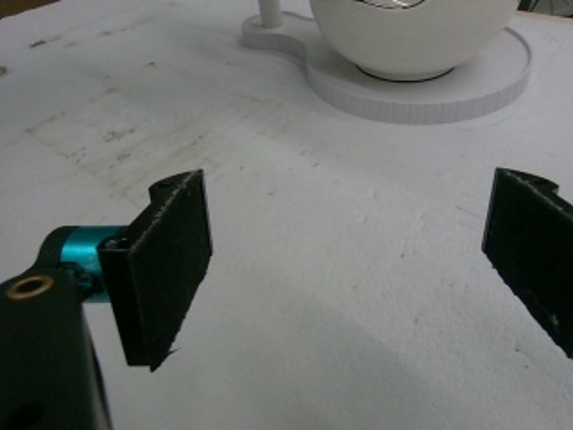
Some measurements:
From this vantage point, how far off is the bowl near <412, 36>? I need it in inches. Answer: Roughly 8.5 in
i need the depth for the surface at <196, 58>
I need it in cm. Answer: Roughly 36.2 cm
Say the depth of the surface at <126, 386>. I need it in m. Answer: Roughly 0.151 m
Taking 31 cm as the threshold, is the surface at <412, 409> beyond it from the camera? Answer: Nope
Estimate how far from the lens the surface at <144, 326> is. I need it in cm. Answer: Roughly 7.8 cm
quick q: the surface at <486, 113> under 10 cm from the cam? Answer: Nope
